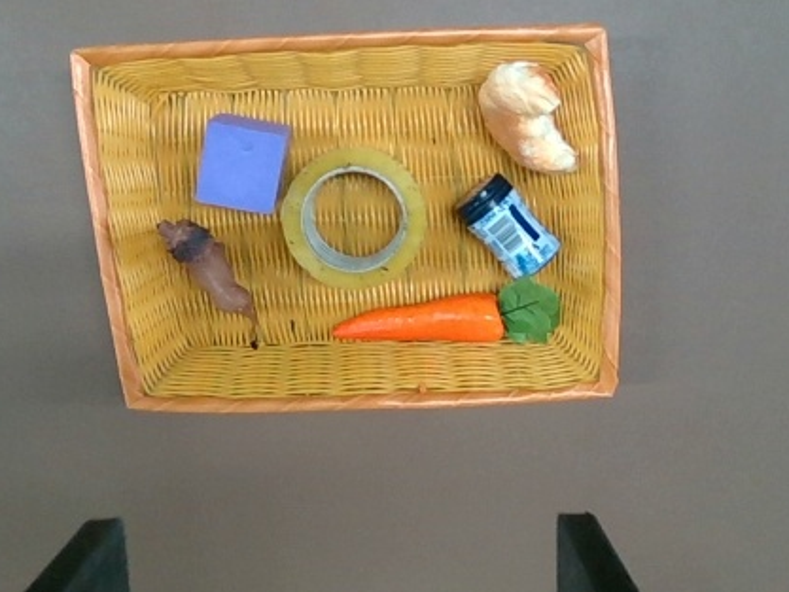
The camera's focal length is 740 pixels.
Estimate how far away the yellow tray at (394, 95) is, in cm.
55.3
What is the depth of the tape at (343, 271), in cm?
58.9
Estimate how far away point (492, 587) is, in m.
0.673
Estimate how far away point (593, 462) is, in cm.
64.9
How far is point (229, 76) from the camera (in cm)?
56.0
